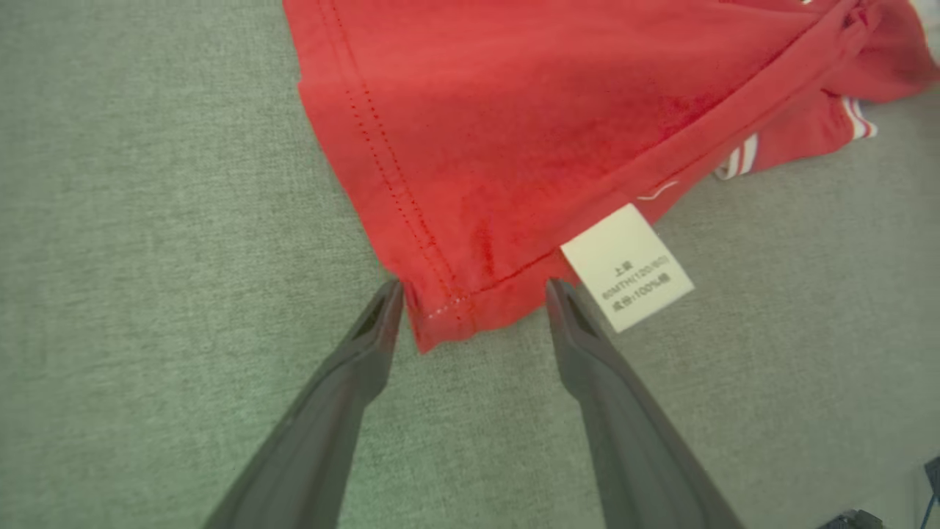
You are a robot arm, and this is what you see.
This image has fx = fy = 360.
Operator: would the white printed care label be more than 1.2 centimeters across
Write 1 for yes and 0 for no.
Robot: 1
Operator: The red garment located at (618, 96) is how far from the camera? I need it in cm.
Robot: 13.1 centimeters
